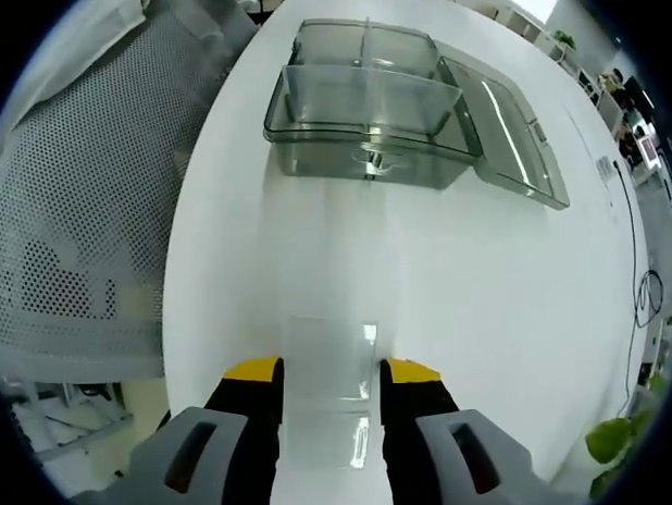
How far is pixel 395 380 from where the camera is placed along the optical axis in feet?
0.260

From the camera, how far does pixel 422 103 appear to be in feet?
0.407

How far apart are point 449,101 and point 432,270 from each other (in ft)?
0.372

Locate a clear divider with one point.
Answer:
(330, 333)

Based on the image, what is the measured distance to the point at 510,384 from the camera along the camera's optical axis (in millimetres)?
116

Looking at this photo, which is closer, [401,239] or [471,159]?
[471,159]

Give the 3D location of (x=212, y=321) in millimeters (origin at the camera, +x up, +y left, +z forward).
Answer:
(-42, 76, 122)

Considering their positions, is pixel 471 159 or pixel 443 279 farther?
pixel 443 279

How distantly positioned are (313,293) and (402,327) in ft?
0.182

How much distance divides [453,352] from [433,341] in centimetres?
1.8

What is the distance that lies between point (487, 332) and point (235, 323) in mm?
163

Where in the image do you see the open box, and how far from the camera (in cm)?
[364,155], 11.1 cm

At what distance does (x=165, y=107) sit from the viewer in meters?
0.149

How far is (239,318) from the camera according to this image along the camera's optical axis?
0.123 meters

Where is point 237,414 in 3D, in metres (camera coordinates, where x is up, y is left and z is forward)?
(-0.055, 0.033, 0.059)

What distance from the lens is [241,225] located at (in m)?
0.135

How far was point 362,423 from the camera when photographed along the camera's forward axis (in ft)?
0.366

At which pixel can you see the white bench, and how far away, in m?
[310, 253], 0.133 m

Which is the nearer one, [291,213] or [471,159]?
[471,159]

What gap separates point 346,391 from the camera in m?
0.116
